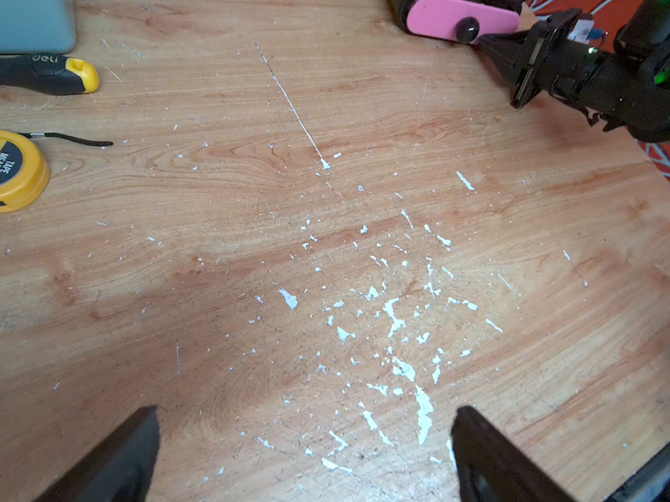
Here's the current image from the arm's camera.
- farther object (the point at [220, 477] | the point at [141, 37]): The point at [141, 37]
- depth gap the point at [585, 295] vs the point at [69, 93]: 123 mm
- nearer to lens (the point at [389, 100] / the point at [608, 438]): The point at [608, 438]
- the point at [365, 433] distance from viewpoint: 246 mm
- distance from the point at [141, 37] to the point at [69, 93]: 103 mm
